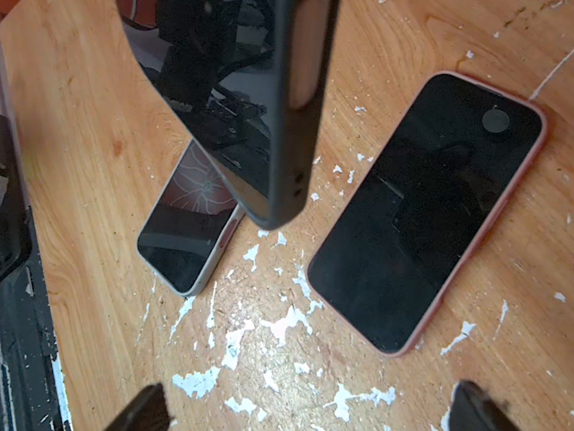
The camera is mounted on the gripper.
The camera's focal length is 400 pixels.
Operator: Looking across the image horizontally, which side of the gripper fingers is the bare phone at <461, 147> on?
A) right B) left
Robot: A
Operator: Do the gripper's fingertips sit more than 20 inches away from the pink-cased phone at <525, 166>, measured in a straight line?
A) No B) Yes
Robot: A
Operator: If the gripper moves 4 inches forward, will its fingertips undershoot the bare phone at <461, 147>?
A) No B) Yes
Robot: B
